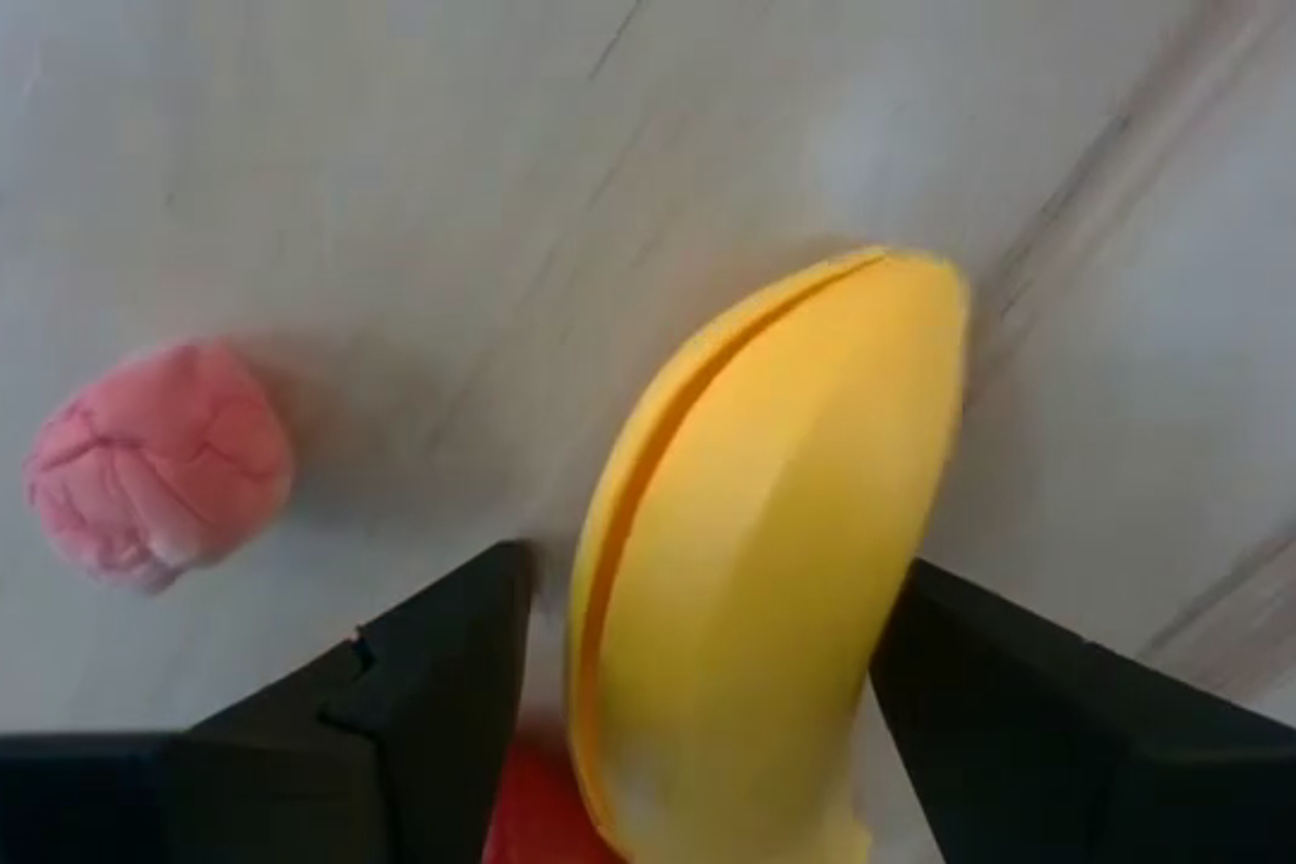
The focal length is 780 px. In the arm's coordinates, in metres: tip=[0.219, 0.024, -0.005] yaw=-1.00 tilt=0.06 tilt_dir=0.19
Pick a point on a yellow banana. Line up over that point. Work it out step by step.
Yellow banana: at (771, 553)
Spot straight below the gripper: (695, 575)
Gap right in the picture ~ 0.004 m
Gap up in the picture ~ 0.017 m
Picture right, in the arm's axes = (cos(yaw), sin(yaw)) = (cos(-1.00), sin(-1.00)) = (0.540, -0.841)
Picture up, in the arm's axes = (-sin(yaw), cos(yaw)) = (0.841, 0.540)
Move = gap right * picture right + gap up * picture up = 0.004 * (0.540, -0.841) + 0.017 * (0.841, 0.540) = (0.016, 0.006) m
Target = tip + move = (0.219, 0.024) + (0.016, 0.006) = (0.235, 0.030) m
Length of the move = sqrt(0.016**2 + 0.006**2) = 0.017 m
Lined up already (within 0.02 m)? 0.017 < 0.02, so yes
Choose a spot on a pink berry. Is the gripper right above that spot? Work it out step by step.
Pink berry: at (164, 462)
Spot straight below the gripper: (695, 575)
Gap right in the picture ~ -0.059 m
Gap up in the picture ~ 0.024 m
Picture right, in the arm's axes = (cos(yaw), sin(yaw)) = (cos(-1.00), sin(-1.00)) = (0.540, -0.841)
Picture up, in the arm's axes = (-sin(yaw), cos(yaw)) = (0.841, 0.540)
Move = gap right * picture right + gap up * picture up = -0.059 * (0.540, -0.841) + 0.024 * (0.841, 0.540) = (-0.012, 0.063) m
Target = tip + move = (0.219, 0.024) + (-0.012, 0.063) = (0.207, 0.087) m
Length of the move = sqrt((-0.012)**2 + 0.063**2) = 0.064 m
Lined up (within 0.02 m)? 0.064 >= 0.02, so no
